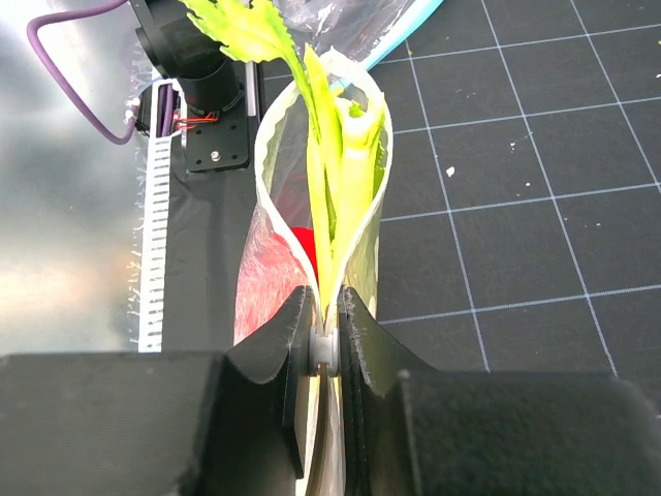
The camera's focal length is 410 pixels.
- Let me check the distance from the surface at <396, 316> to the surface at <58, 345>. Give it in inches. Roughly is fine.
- Roughly 13 inches in a straight line.
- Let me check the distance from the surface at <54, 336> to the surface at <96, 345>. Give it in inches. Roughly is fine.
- Roughly 2 inches in a straight line.
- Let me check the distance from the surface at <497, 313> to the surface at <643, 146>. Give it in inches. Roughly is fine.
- Roughly 10 inches in a straight line.
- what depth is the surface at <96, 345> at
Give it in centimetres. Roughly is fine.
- 39 centimetres from the camera.
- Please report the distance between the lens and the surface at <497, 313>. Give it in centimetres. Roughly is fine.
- Close to 37 centimetres.
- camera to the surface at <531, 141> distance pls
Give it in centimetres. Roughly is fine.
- Roughly 44 centimetres.
